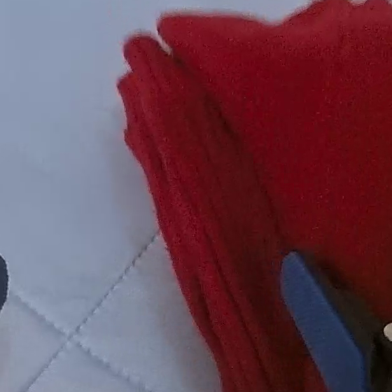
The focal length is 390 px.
Estimate the distance between the camera and point column 278, row 94. Answer in centimetres.

14.9 centimeters

Estimate the distance between the camera and point column 75, row 75. Answer in centimetres.

24.3 centimeters

Estimate the distance between the camera and point column 97, row 68. Answer in centimetres.

24.8 centimeters

Estimate the distance between the camera and point column 180, row 237. Answer in centimetres.

14.5 centimeters

Estimate the distance between the camera and point column 104, row 157. Answer in centimetres.

20.8 centimeters

